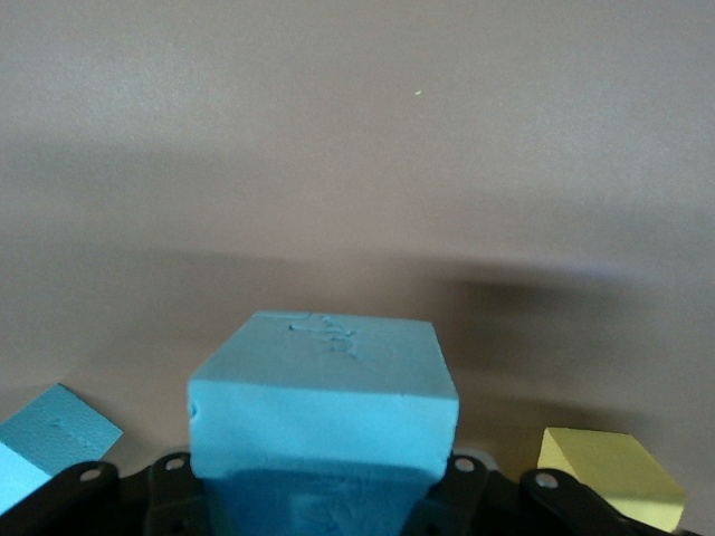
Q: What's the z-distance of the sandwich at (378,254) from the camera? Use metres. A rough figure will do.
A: can't see any sandwich
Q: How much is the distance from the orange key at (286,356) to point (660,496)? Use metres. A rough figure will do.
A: not in this picture
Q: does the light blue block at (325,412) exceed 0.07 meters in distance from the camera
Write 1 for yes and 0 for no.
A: 1
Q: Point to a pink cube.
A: not found
